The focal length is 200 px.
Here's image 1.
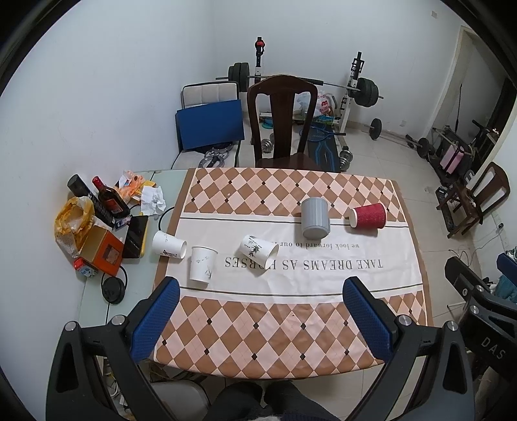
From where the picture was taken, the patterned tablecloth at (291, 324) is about 16 in away.
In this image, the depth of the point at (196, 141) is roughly 44 in.
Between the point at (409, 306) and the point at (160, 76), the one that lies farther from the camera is the point at (160, 76).
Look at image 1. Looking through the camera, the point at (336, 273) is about 19 in away.
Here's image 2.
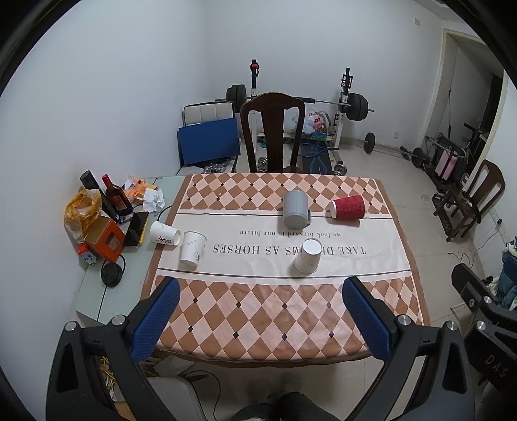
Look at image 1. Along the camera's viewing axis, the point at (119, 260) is 18 in out.
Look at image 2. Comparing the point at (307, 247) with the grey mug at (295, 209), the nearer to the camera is the point at (307, 247).
